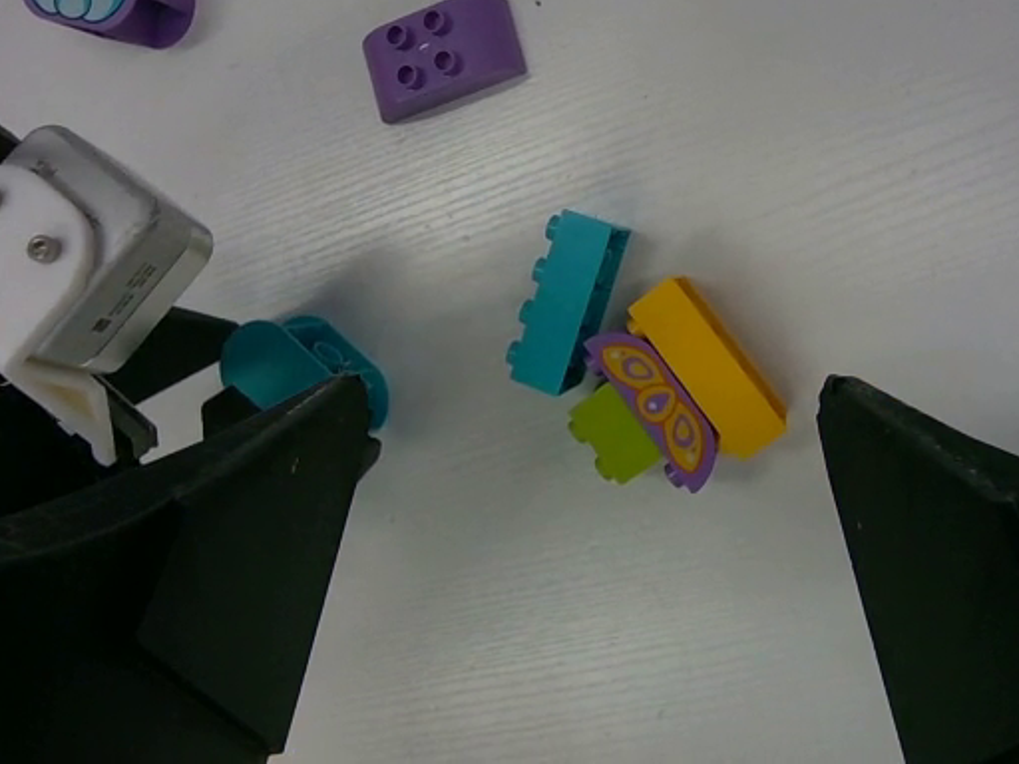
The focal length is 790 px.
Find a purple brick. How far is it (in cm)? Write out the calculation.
Position in the image: (446, 52)
Edges: (372, 79), (514, 27)
Size in pixels = √((514 − 372)² + (79 − 27)²) = 151 px
Actual size ≈ 5.9 cm
Distance from the camera = focal length × actual size / size in pixels = 790 × 5.9 / 151 = 30.9 cm
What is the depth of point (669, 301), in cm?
26.1
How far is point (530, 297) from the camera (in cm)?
30.6
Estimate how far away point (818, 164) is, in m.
0.277
